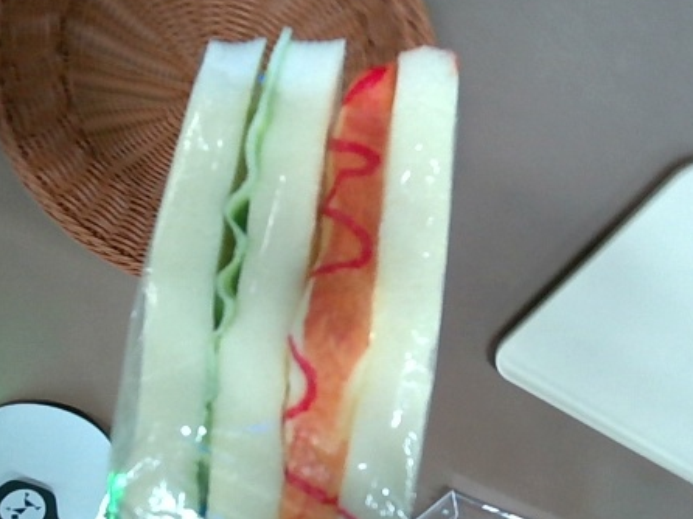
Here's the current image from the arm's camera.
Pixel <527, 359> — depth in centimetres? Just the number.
58.5
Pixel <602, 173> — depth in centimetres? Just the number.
49.2
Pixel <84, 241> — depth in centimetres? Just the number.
44.5
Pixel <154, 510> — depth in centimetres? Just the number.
9.7
